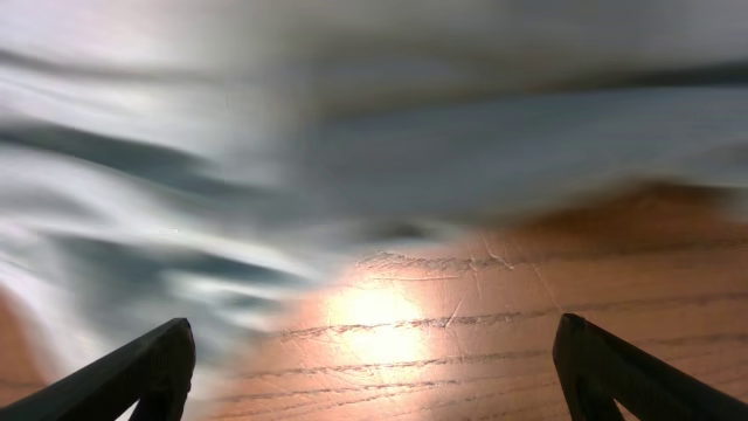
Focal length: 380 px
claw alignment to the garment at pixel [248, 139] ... 1.8 in left and 1.4 in up
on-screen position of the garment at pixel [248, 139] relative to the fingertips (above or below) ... above
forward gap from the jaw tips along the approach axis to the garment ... 2.7 in
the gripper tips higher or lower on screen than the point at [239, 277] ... lower
